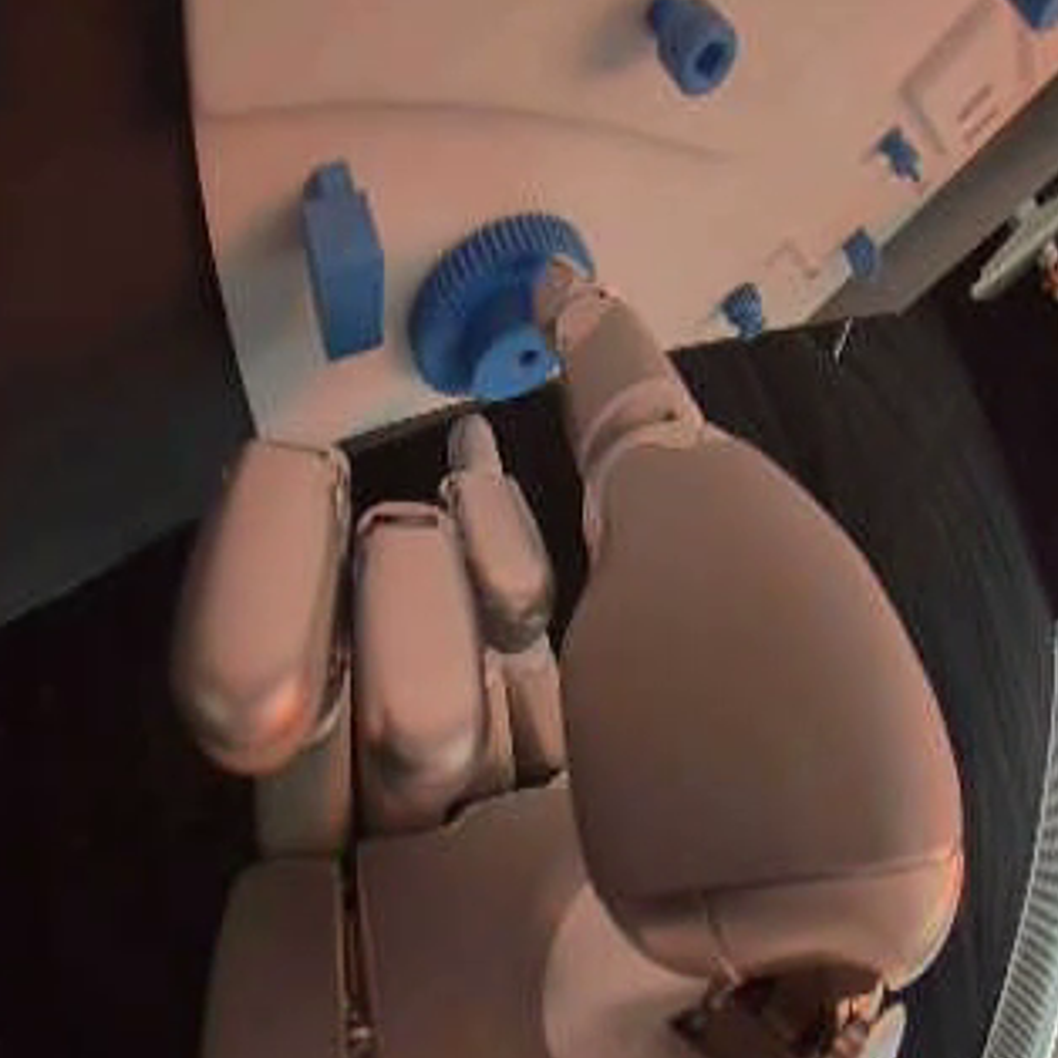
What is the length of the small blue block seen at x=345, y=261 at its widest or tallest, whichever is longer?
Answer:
0.032 meters
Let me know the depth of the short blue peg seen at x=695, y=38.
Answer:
0.060 meters
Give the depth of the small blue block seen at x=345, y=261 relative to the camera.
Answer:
0.067 meters
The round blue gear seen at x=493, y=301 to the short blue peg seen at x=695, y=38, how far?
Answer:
0.077 meters
